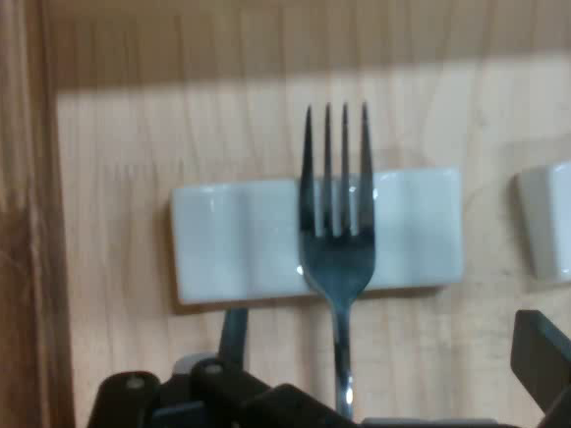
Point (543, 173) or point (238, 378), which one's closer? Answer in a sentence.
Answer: Between point (238, 378) and point (543, 173), the one that comes first in depth is point (238, 378).
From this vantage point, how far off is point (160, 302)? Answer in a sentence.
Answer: Relative to the camera, point (160, 302) sits at a depth of 0.232 m.
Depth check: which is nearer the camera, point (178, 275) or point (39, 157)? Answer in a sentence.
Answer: Out of point (178, 275) and point (39, 157), closest to the camera is point (39, 157).
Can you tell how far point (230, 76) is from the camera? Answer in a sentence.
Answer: Judging by eye, point (230, 76) is 0.241 m from the camera.
